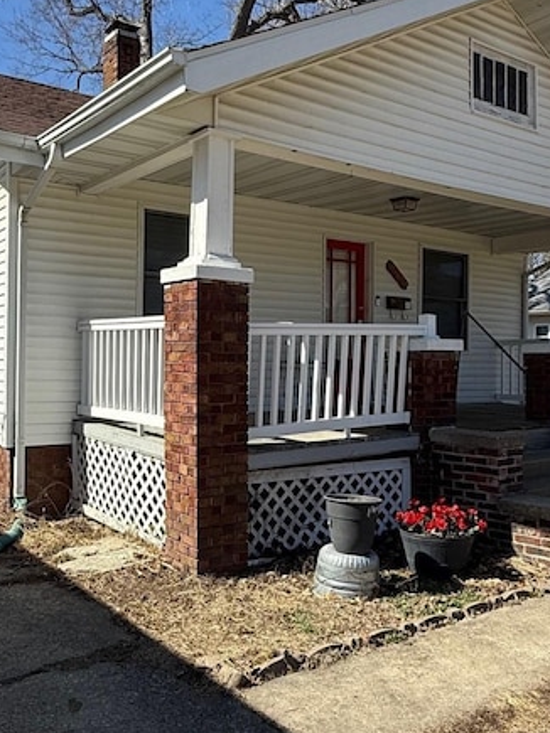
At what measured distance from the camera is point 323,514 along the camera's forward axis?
6417mm

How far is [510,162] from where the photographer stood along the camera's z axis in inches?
307

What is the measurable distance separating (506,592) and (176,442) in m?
2.61

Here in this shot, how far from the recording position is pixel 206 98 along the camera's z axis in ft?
17.7

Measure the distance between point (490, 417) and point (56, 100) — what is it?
6749mm

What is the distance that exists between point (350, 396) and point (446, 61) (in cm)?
335

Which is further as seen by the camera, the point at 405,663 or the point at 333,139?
the point at 333,139

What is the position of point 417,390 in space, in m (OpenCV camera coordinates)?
(1.31, 0.22, 6.98)

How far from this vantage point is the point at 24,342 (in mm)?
7040

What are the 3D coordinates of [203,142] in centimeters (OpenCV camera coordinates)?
(-55, -170, 550)

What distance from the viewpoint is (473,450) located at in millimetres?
6533

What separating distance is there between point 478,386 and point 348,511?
7152 mm

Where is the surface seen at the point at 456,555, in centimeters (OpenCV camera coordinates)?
(133, 140, 560)

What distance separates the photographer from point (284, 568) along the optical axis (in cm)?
575

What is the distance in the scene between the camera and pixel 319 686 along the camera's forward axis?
3.82 metres

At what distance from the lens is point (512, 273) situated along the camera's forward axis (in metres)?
12.1

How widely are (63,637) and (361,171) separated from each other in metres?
4.53

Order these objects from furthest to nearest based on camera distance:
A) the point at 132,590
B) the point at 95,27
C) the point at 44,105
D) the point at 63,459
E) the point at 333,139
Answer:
the point at 95,27 > the point at 44,105 > the point at 63,459 > the point at 333,139 > the point at 132,590

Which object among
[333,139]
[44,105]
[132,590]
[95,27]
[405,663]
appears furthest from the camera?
[95,27]

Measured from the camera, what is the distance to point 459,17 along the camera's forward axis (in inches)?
282

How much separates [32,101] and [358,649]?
24.2 feet

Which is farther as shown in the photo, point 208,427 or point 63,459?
point 63,459
